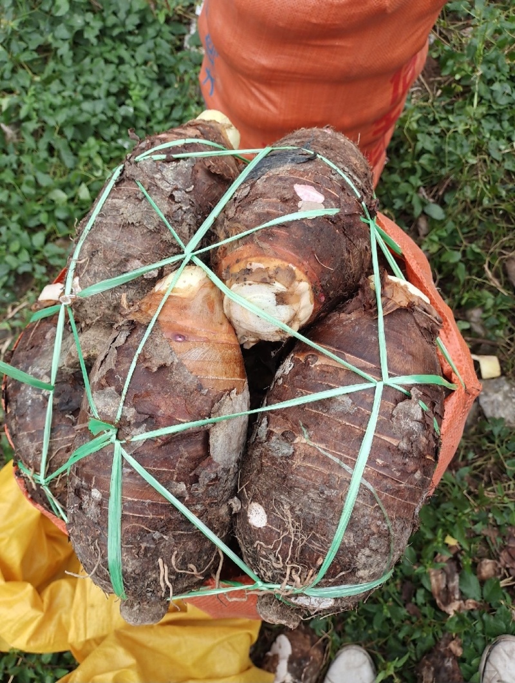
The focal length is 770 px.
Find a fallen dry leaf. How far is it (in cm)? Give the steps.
Position in the image: (449, 589)
Edges: (437, 559), (459, 611)
Apparent span = sqrt((459 - 437)**2 + (611 - 559)**2) = 56 px
True span ~ 6.3 cm
Depth = focal length * true span / apparent span = 770 * 6.3 / 56 = 86.6 cm
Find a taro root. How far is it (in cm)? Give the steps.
Position in the image: (175, 460)
Edges: (134, 622), (194, 266)
Apparent span = sqrt((194 - 134)**2 + (622 - 266)**2) = 361 px
True span ~ 27.3 cm
Depth = focal length * true span / apparent span = 770 * 27.3 / 361 = 58.2 cm
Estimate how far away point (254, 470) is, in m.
0.602
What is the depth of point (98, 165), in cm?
102.6
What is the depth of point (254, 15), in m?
0.710
